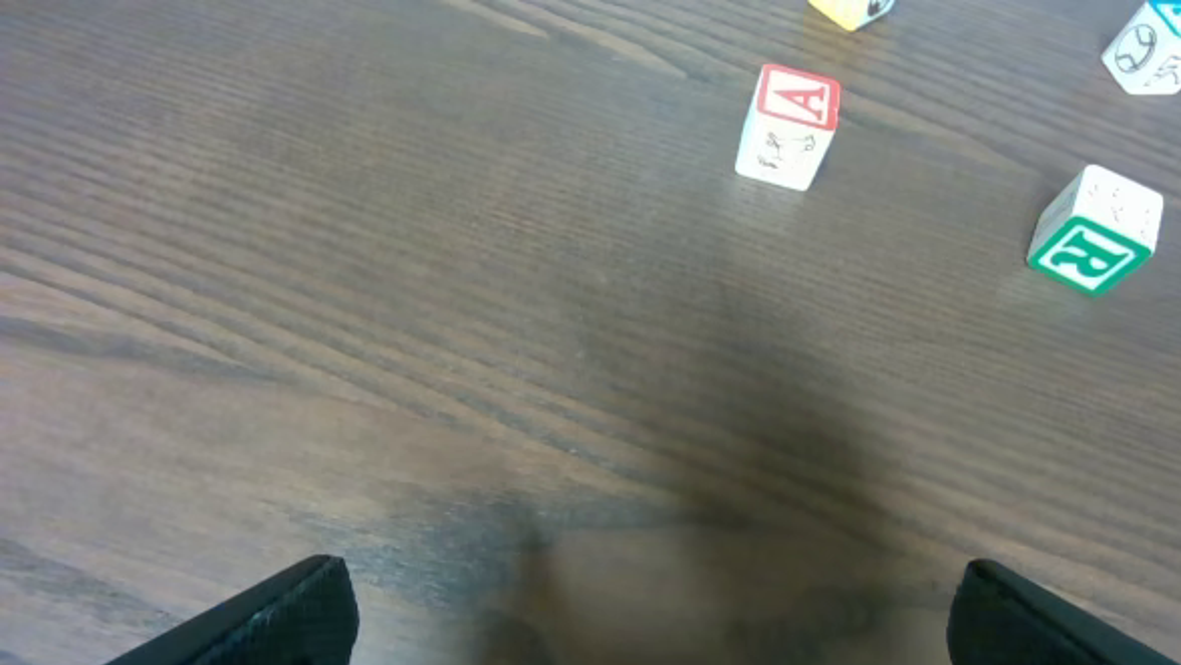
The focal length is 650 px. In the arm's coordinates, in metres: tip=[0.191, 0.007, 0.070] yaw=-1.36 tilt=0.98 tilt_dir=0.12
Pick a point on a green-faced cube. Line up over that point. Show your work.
Green-faced cube: at (1099, 222)
Spot straight below the gripper: (597, 654)
Gap right in the image: about 0.167 m
Gap up in the image: about 0.138 m
Image right, in the arm's axes = (cos(yaw), sin(yaw)) = (cos(-1.36), sin(-1.36)) = (0.209, -0.978)
Image up, in the arm's axes = (-sin(yaw), cos(yaw)) = (0.978, 0.209)
Move = gap right * image right + gap up * image up = 0.167 * (0.209, -0.978) + 0.138 * (0.978, 0.209) = (0.170, -0.134) m
Goal = tip + move = (0.191, 0.007) + (0.170, -0.134) = (0.361, -0.127) m
Length of the move = sqrt(0.170^2 + (-0.134)^2) = 0.216 m
Lined up already (within 0.02 m)? 0.216 >= 0.02, so no
